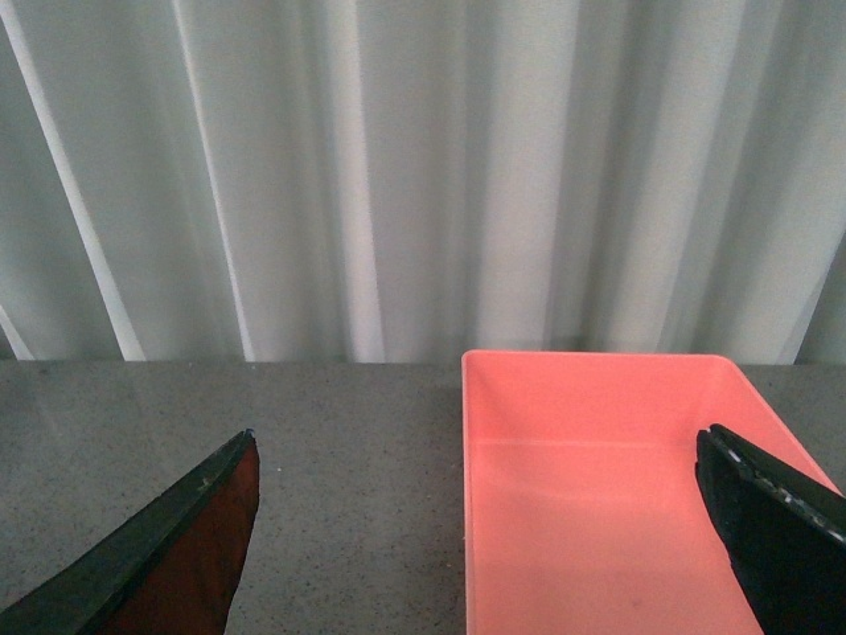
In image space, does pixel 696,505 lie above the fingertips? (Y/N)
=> N
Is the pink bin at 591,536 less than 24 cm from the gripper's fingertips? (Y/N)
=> N
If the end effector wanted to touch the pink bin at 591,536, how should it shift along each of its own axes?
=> 12.8 cm right; 29.4 cm down; 20.8 cm forward
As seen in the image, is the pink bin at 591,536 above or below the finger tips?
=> below
